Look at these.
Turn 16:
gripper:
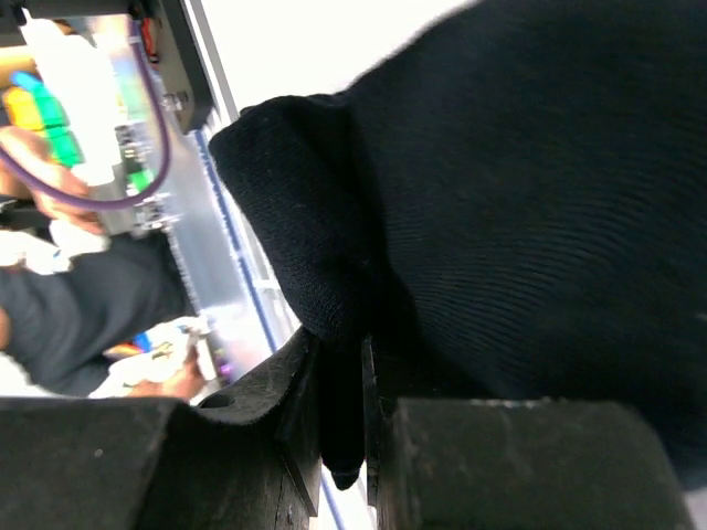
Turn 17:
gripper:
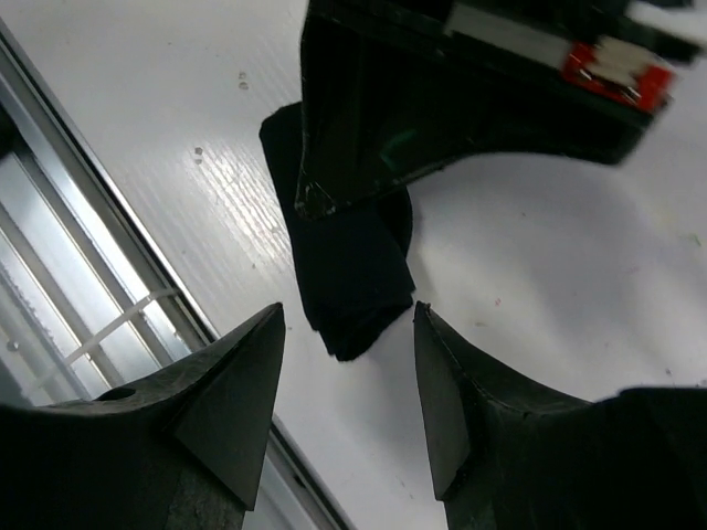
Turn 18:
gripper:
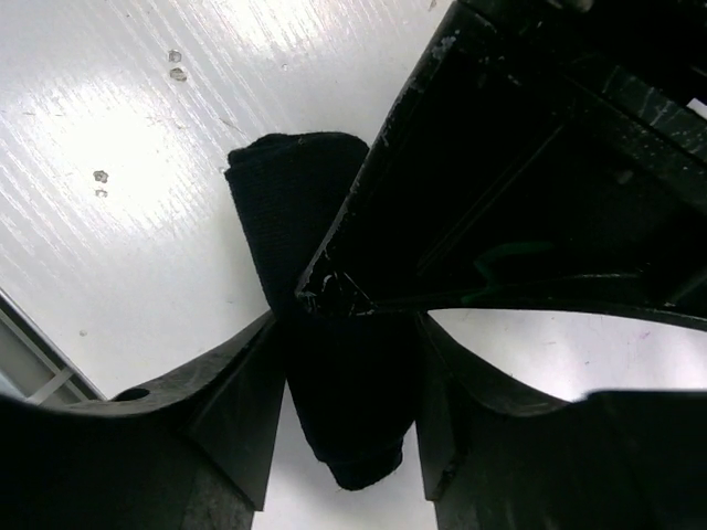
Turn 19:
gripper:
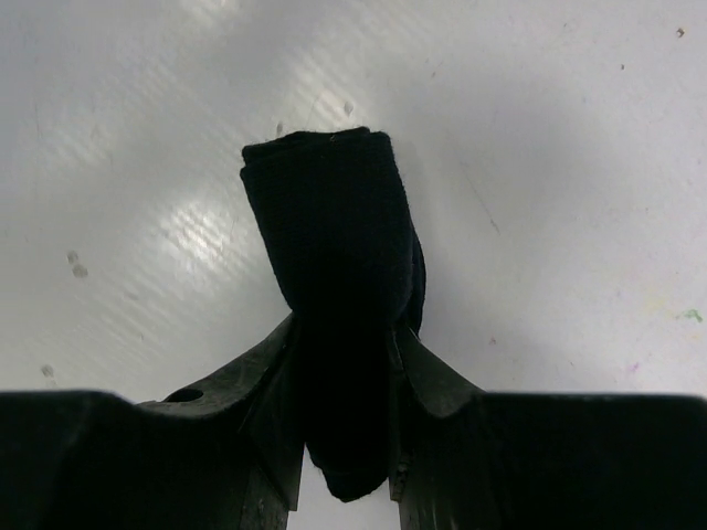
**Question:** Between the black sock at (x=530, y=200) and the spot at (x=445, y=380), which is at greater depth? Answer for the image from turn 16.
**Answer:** The spot at (x=445, y=380)

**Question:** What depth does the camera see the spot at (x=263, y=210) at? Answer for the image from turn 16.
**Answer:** About 11.1 centimeters

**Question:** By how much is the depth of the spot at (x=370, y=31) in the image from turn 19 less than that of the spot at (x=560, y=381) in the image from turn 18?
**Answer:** 4.0 centimeters

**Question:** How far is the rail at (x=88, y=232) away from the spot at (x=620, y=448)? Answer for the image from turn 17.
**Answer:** About 24.7 centimeters

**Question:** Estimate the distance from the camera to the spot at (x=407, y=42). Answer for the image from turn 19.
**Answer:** About 14.4 centimeters

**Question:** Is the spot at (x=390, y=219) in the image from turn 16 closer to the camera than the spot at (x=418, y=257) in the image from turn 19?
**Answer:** Yes

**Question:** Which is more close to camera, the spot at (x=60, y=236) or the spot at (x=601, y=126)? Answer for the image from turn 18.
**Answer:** The spot at (x=601, y=126)

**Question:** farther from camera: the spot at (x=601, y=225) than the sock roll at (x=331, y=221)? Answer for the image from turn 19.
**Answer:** Yes

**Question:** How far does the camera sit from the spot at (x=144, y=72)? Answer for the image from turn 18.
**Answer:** About 12.8 centimeters

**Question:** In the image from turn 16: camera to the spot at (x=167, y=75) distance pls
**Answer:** About 27.3 centimeters

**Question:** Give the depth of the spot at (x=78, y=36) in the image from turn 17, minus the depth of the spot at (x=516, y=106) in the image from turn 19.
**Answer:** 6.8 centimeters

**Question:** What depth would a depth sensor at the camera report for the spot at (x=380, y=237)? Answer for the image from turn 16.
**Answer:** About 11.4 centimeters

